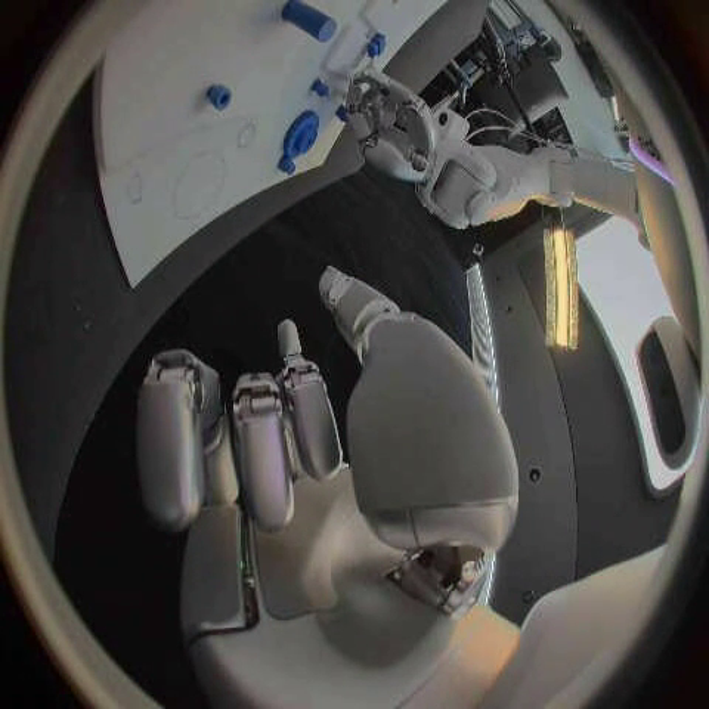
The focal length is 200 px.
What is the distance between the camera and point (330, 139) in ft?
0.94

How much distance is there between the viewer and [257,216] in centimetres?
30.9

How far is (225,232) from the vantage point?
0.25 metres

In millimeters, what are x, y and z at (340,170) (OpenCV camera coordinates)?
(-27, -443, 499)

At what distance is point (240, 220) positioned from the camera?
0.27m

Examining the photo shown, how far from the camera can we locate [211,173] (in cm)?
13.3

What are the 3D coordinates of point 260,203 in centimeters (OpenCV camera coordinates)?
(-15.5, -21.3, 28.9)

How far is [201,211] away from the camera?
0.520ft

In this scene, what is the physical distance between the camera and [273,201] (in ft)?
1.07

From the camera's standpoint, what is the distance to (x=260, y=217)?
0.32m

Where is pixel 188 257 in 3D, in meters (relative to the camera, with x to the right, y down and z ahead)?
(-0.212, -0.102, 0.198)

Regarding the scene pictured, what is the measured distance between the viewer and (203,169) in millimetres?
119
